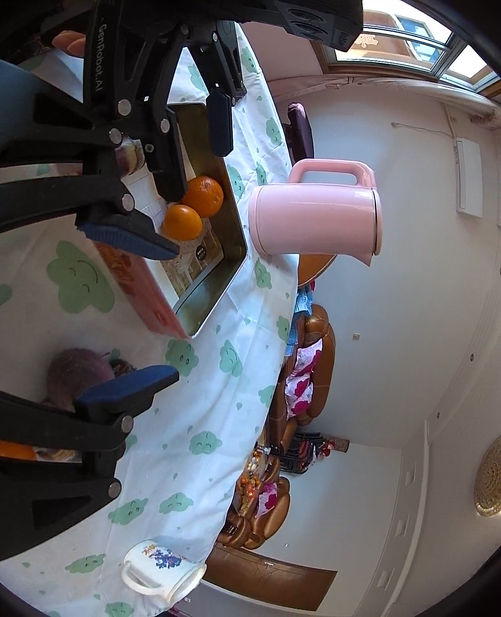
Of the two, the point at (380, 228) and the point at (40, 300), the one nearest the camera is the point at (40, 300).
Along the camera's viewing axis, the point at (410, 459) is 269.4cm out.
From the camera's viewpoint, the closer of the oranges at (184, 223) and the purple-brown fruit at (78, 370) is the purple-brown fruit.
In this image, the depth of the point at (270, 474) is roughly 267.2cm.
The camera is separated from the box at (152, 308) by 19.0cm.
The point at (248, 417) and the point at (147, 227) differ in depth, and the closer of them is the point at (147, 227).
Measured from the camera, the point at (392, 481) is 274.1cm away.
